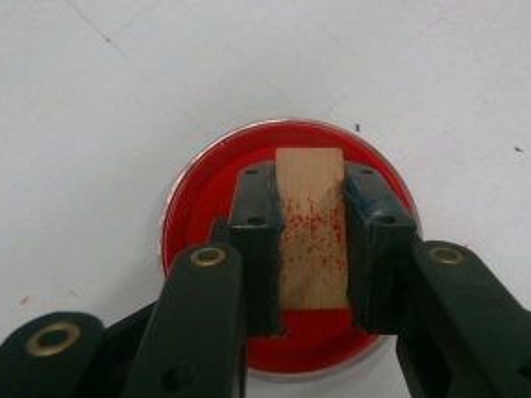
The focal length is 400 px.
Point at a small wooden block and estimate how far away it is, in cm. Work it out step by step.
Position in the image: (309, 167)
Edges: (309, 148), (314, 309)
Size in the image = sqrt((314 - 309)**2 + (309 - 148)**2) = 161 px
True size ~ 4.0 cm
Depth = focal length * true size / size in the image = 400 * 4.0 / 161 = 9.9 cm
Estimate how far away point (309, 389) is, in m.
0.123
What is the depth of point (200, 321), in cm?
6.1
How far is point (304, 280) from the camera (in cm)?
9.9
